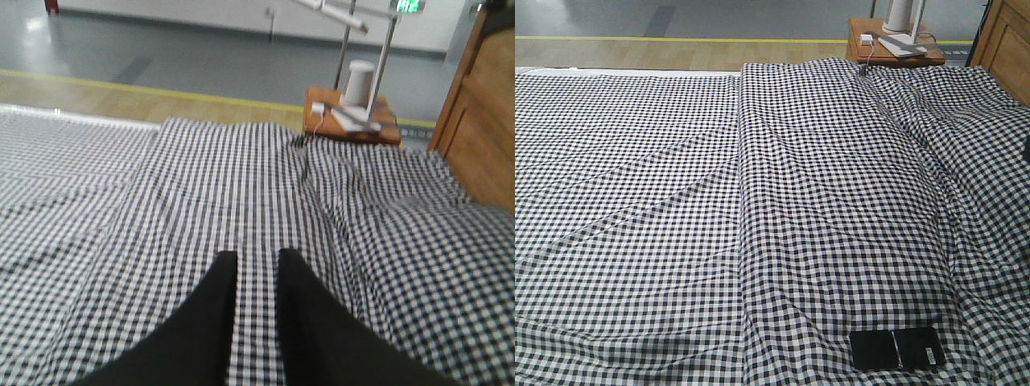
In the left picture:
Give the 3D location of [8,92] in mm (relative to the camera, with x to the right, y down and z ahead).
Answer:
(-1769, -633, 2809)

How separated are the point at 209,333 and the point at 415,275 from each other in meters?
0.805

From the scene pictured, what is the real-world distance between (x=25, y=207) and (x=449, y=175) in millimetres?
1262

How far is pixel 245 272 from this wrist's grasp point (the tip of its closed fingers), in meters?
0.715

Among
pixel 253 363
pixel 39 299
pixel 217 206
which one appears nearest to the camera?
pixel 253 363

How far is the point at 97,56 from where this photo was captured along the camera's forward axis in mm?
3587

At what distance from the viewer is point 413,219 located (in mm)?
920

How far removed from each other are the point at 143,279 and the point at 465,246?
648 mm

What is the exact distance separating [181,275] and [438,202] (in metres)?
0.770

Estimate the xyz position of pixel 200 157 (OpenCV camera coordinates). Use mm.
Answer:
(-178, -76, 1206)

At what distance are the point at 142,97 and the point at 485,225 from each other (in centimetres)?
256.9

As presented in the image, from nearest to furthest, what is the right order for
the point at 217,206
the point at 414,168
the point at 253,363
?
the point at 253,363 → the point at 217,206 → the point at 414,168

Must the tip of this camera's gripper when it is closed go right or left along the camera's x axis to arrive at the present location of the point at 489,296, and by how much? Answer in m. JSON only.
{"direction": "right", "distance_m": 0.402}

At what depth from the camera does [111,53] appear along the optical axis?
3.696 m

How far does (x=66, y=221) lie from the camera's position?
3.329 feet

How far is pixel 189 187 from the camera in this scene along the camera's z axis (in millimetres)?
1070

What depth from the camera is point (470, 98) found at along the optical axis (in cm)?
127.0

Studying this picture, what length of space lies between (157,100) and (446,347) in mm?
2624

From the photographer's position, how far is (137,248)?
2.817 feet

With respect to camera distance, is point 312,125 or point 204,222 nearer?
point 204,222

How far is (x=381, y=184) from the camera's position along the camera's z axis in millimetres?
1254

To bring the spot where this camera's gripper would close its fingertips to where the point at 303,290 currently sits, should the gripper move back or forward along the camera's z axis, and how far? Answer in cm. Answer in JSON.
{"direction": "back", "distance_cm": 2.9}

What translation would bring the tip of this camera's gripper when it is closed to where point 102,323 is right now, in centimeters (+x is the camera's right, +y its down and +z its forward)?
(-27.3, 21.7, 57.5)

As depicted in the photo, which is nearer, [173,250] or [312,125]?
[173,250]

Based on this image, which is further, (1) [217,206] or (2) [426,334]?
(1) [217,206]

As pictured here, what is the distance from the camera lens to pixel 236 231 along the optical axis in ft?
3.047

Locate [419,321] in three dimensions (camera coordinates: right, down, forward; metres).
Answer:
(0.290, 0.253, 0.726)
